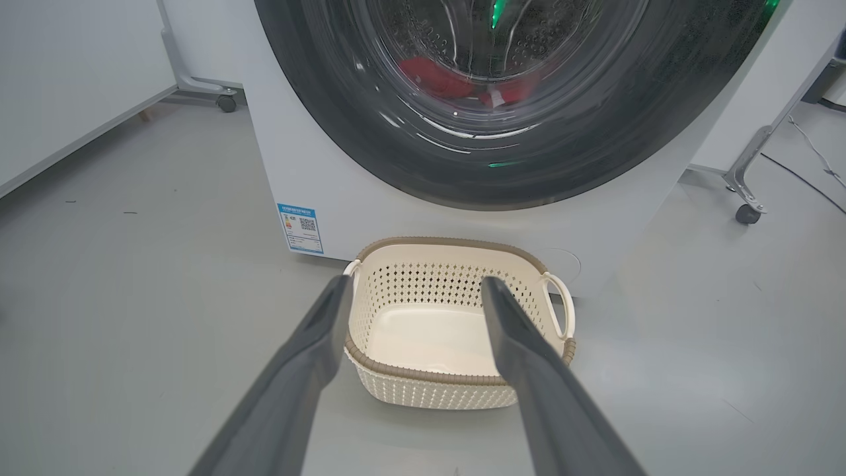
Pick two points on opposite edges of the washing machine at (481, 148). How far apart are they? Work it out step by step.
Actual size ≈ 59.6 cm
Edges: (260, 148), (698, 148)
Size in pixels = 698 - 260 = 438 px
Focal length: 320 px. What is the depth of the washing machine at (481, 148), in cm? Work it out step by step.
Distance = focal length · actual size / size in pixels = 320 · 59.6 / 438 = 43.5 cm
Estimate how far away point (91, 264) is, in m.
0.598
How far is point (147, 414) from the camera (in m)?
0.427
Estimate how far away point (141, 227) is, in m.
0.684
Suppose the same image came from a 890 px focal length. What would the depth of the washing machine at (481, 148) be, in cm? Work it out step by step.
Distance = focal length · actual size / size in pixels = 890 · 59.6 / 438 = 121.1 cm
